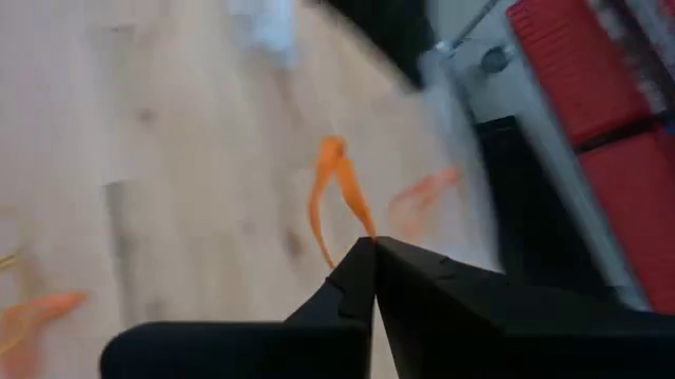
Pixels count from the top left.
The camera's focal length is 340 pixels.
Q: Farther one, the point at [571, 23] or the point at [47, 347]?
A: the point at [571, 23]
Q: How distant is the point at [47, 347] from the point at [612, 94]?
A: about 1335 millimetres
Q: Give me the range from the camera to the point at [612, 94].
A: about 1007 millimetres
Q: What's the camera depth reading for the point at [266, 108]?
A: about 347 millimetres
